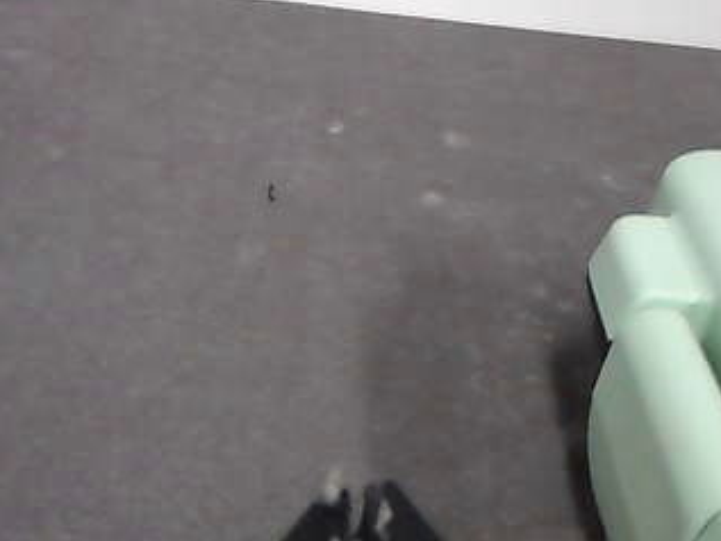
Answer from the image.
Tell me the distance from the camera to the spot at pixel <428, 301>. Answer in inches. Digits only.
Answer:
16.3
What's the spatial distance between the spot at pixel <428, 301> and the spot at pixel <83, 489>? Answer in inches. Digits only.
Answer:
6.4
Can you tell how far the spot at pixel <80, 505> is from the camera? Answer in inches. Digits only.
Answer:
11.8
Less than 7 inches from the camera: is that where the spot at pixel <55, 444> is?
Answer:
Nope
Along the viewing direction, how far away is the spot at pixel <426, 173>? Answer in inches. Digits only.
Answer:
20.1
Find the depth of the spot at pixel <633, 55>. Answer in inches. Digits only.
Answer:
27.2
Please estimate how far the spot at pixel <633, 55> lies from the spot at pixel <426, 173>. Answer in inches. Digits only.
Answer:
10.0
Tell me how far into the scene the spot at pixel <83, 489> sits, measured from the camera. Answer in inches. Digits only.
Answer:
12.1
